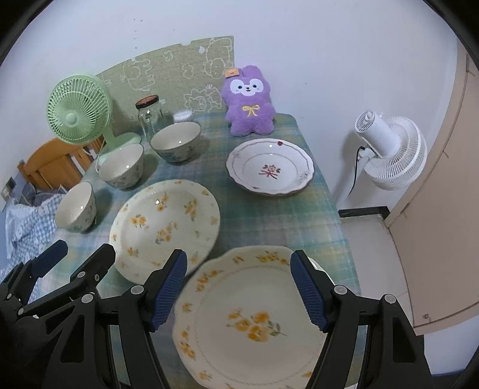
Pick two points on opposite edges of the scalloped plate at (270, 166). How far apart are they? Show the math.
Physical size ≈ 17.4 cm
Edge pixels: (226, 166), (313, 166)
Apparent size = 313 - 226 = 87 px
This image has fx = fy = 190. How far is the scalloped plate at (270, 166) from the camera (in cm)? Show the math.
Depth = focal length × physical size / apparent size = 190 × 17.4 / 87 = 38.0 cm
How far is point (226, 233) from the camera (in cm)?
30.0
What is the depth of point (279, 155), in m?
0.406
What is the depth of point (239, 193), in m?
0.353
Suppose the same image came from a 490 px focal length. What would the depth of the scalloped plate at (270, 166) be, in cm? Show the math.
Depth = focal length × physical size / apparent size = 490 × 17.4 / 87 = 98.0 cm
